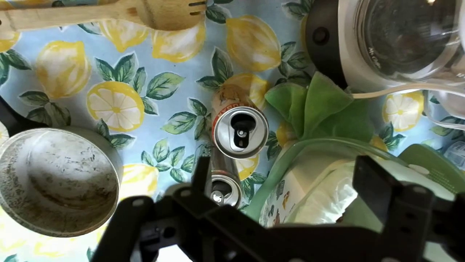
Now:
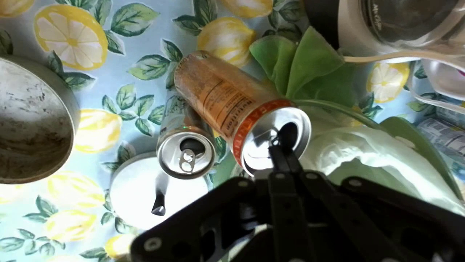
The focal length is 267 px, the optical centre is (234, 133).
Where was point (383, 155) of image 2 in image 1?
hidden
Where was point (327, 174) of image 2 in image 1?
[344, 205]
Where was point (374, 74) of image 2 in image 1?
[388, 105]
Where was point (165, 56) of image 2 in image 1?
[192, 112]
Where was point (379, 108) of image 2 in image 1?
[401, 136]
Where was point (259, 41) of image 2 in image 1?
[272, 89]
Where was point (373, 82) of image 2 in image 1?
[389, 112]
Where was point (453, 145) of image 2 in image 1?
out of view
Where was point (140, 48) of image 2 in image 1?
[171, 108]
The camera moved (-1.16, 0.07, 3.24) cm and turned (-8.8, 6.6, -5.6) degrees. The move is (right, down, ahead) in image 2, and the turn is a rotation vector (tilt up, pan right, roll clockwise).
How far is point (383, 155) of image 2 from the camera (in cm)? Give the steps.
In image 1: hidden, so can't triangulate
Depth by eye: about 20.6 cm
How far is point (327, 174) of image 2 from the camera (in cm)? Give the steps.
In image 1: (344, 205)
Lens distortion: small
Corrected for the turn = (344, 205) rotated by (8.8, -6.6, 5.6) degrees = (302, 169)
Parallax in x = 302 - 327 = -25 px
Pixels from centre = 302 - 234 = 68 px
Depth = (focal length * move right - pixels from centre * move ahead) / parallax = (267 * (-1.16) - 68 * 3.24) / (-25) = (-309.72 - 220.32) / (-25) = -530.04 / (-25) = 21.2 cm
